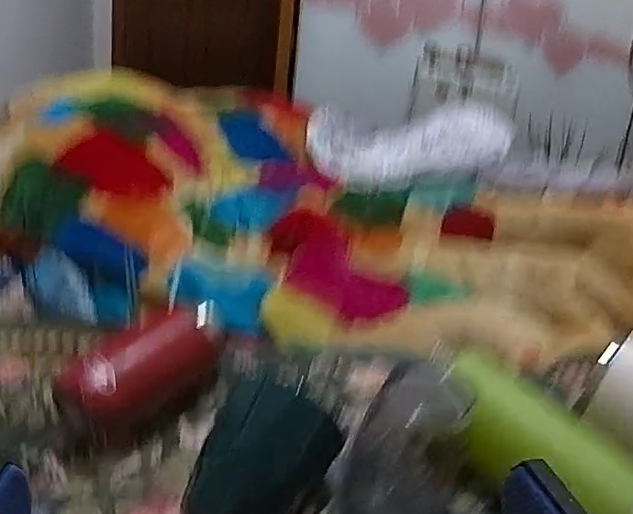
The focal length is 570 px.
(1) What's the length of the vector from point column 550, row 158 to point column 38, row 453 in millimetres? Digits only.
Solution: 2299
(2) So how far away from us is point column 52, row 457 in this picture in millimetres? Digits only.
Solution: 323
(3) Figure out whether point column 550, row 158 or point column 537, row 300 is nearer the camera.
Solution: point column 537, row 300
(4) Looking at this photo, what's the depth of point column 24, row 71 in millimetres? Digits only.
Solution: 1958
(5) Compute the depth of point column 567, row 462 in camera coordinates. Give it in millimetres. Digits only.
Solution: 290
(6) Nearer to camera: point column 38, row 453, or point column 255, row 92?
Solution: point column 38, row 453
